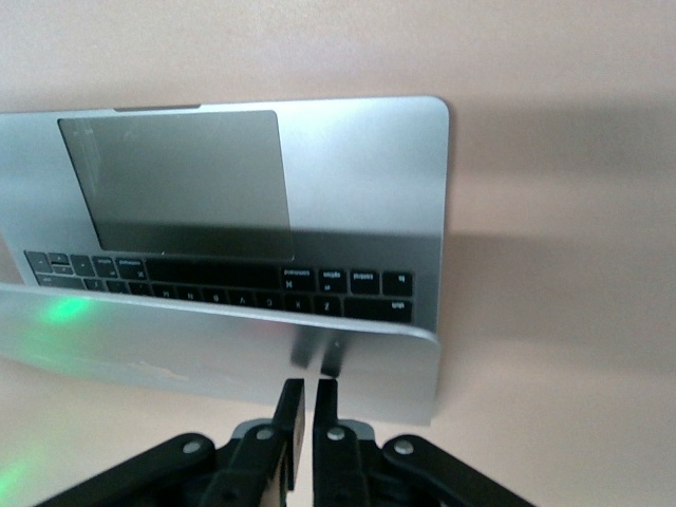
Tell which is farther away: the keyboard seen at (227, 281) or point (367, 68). the keyboard seen at (227, 281)
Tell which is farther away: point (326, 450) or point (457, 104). point (457, 104)
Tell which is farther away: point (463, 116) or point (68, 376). point (68, 376)
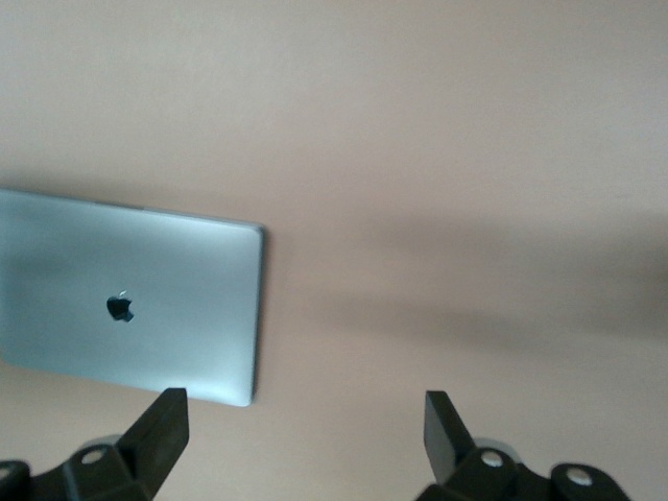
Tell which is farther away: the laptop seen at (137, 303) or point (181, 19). the laptop seen at (137, 303)
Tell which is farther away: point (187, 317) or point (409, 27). point (187, 317)
